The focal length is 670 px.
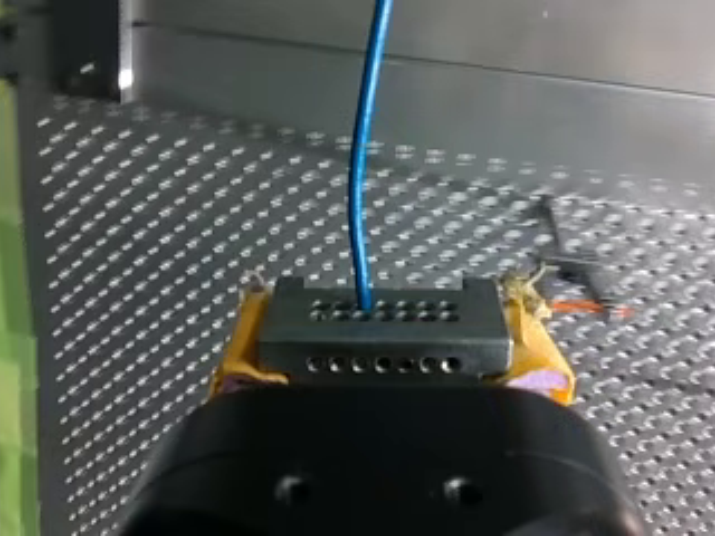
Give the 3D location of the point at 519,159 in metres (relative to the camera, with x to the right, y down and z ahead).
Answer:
(0.108, -0.072, 0.447)

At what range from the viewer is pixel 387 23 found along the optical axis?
0.43 m

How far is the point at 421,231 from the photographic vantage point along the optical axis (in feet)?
1.57

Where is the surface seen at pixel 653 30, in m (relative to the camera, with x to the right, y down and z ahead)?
(0.178, -0.143, 0.404)

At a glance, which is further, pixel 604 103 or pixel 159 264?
pixel 159 264

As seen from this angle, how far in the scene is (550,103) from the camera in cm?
43.1

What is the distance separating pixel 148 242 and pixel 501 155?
27.4 centimetres

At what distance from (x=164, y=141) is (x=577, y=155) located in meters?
0.29

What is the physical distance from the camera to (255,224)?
50.3cm

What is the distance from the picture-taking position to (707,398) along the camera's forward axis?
47.4cm

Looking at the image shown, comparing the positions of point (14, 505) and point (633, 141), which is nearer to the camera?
point (633, 141)

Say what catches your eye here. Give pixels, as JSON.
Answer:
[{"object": "connector", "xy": [380, 329]}]

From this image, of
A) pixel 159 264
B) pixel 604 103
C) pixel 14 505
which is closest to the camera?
pixel 604 103

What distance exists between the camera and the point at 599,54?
0.41m

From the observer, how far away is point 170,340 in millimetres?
553

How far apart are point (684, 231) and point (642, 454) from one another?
17.6 cm

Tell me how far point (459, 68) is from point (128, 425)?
406mm

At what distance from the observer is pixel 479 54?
1.411ft
